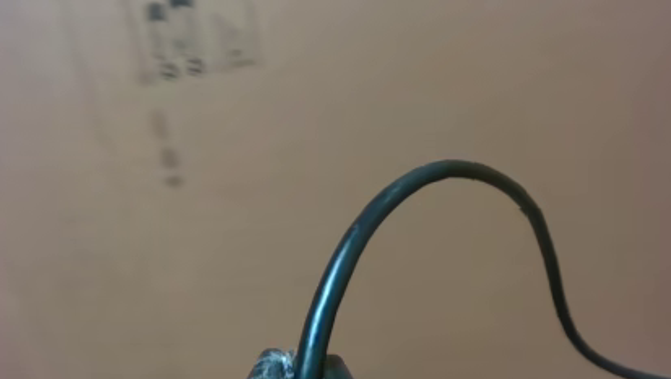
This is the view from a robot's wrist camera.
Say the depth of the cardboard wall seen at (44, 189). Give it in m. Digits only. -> 0.460
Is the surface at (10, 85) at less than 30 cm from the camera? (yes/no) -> No.
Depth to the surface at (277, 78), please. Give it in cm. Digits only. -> 46.5
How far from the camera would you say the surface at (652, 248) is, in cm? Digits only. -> 60.5
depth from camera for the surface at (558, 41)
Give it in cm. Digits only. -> 50.0
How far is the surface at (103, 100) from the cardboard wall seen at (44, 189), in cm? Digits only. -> 9.9
